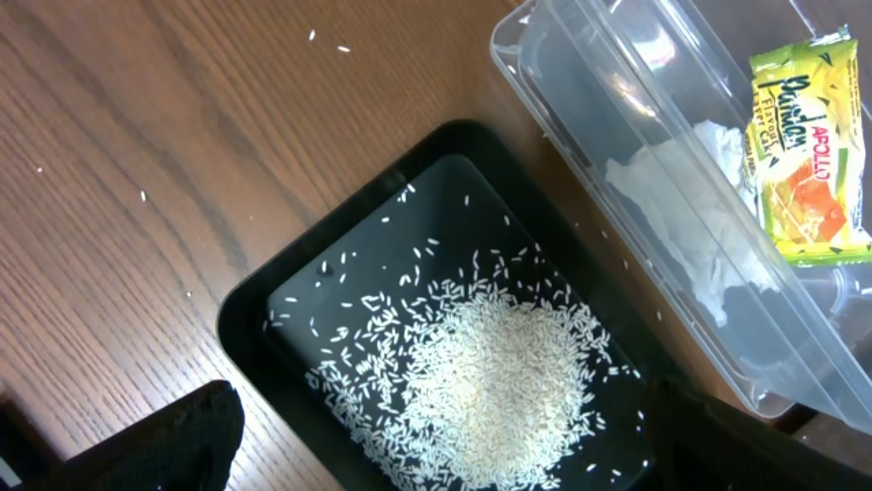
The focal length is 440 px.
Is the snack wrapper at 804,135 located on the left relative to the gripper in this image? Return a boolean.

false

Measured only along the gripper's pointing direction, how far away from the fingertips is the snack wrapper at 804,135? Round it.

The snack wrapper at 804,135 is 19cm ahead.

